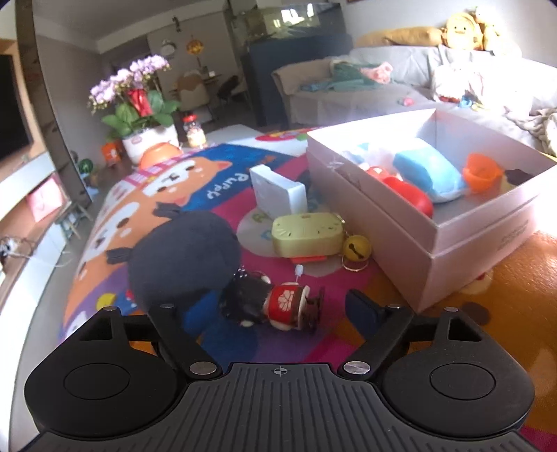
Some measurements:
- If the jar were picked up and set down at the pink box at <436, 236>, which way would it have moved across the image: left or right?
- Right
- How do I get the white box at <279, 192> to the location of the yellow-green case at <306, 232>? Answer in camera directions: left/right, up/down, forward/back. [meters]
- Right by 0.020 m, down by 0.034 m, back by 0.028 m
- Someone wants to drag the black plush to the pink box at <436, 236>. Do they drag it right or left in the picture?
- Right
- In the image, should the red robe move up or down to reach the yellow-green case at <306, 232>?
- Up
